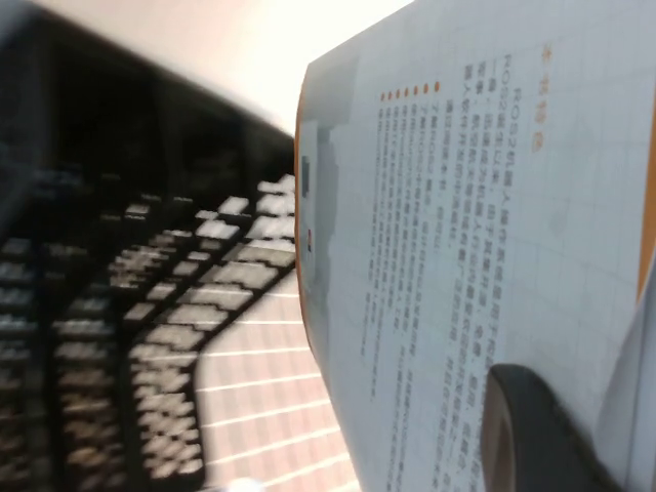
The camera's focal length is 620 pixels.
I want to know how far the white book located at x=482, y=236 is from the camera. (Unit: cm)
Roughly 13.3 cm
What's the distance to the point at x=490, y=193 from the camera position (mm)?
Roughly 130 mm
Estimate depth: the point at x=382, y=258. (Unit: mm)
Roughly 183 mm
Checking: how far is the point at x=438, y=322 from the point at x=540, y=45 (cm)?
Roughly 6.6 cm
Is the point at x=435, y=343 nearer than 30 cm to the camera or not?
Yes
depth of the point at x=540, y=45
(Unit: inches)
Roughly 4.6 in
